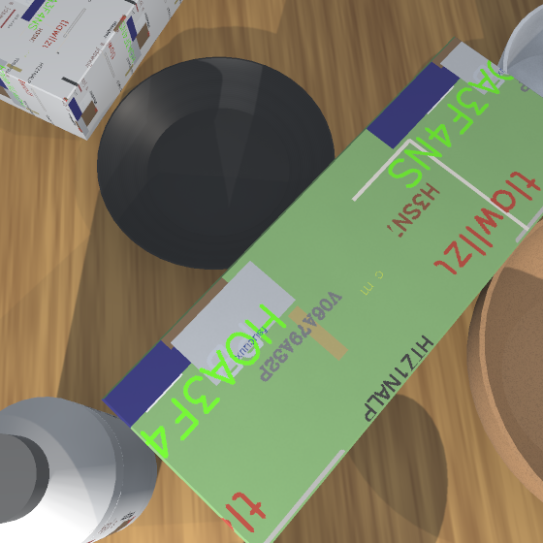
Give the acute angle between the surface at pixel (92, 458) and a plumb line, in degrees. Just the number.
35
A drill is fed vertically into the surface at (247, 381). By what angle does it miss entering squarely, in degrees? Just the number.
0
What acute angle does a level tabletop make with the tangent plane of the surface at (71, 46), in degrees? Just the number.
0
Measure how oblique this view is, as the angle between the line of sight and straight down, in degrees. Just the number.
18
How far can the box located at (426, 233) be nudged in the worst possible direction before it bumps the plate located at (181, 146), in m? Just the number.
0.017
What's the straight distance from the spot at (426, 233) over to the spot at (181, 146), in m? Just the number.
0.221
